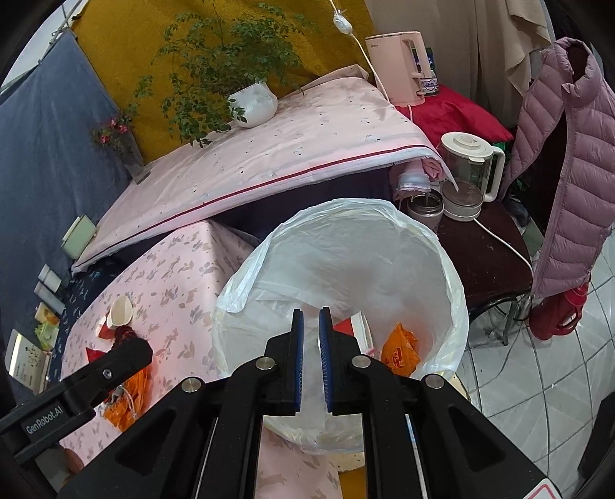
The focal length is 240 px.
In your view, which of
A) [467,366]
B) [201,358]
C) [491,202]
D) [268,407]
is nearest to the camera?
[268,407]

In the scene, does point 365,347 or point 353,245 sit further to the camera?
point 365,347

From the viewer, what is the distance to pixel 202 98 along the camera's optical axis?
1.854ft

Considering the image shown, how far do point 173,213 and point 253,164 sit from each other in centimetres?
20.0

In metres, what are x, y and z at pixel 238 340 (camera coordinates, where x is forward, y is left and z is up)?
(0.243, 0.077, -0.090)

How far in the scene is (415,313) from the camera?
0.301m

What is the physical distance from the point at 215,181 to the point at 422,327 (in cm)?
45.6

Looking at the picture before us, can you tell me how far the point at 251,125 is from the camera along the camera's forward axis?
655 millimetres

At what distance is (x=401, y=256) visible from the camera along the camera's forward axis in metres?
0.271

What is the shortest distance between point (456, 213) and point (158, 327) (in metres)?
0.702

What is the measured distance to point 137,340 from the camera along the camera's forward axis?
0.353 feet

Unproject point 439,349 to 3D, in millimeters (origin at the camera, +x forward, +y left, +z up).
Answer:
(148, -96, -67)

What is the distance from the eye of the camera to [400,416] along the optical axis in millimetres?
51

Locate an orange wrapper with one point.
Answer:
(399,351)

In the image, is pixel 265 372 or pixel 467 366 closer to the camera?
pixel 265 372

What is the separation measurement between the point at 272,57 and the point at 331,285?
61.7 cm

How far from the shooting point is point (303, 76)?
73.3 cm

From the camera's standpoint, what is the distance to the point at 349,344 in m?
0.092
